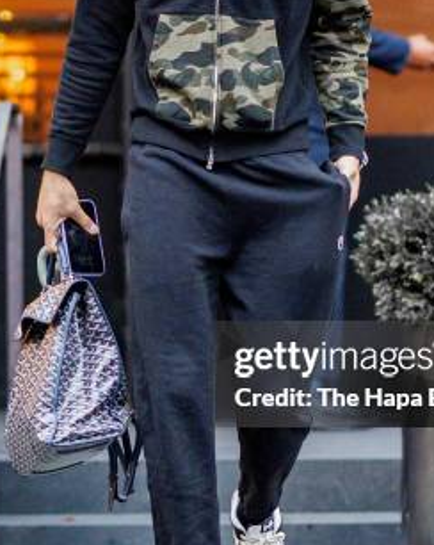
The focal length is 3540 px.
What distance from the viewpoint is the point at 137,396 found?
7.23 m

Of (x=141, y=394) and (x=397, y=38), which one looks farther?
(x=397, y=38)

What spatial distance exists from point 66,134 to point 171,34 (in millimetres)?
394

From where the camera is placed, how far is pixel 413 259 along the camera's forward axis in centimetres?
977

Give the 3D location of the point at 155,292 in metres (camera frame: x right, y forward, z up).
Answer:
(-0.12, 7.12, -0.04)

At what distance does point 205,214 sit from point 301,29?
47cm

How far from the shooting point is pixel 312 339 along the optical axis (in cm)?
755

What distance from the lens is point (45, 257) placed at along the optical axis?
25.2ft

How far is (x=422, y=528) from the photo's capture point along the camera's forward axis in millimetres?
9974

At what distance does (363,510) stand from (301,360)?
389 centimetres

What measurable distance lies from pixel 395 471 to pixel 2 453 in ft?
4.60

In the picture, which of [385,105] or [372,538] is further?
[385,105]

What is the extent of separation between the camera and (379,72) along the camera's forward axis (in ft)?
46.6

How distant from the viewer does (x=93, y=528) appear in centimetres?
1125

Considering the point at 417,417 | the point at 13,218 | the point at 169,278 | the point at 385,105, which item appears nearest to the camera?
the point at 169,278

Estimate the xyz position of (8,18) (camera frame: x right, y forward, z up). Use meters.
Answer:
(-0.98, 16.65, 1.19)

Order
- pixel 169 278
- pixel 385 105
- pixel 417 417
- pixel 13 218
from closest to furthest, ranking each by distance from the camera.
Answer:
pixel 169 278
pixel 417 417
pixel 13 218
pixel 385 105

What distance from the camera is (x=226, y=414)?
41.3 ft

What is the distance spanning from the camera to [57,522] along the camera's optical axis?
11.4 m

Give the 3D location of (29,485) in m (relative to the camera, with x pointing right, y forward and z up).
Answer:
(-0.61, 11.61, -0.70)

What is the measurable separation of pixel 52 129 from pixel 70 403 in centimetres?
67

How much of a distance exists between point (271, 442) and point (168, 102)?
2.60 feet

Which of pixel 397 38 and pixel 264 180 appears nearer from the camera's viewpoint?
pixel 264 180
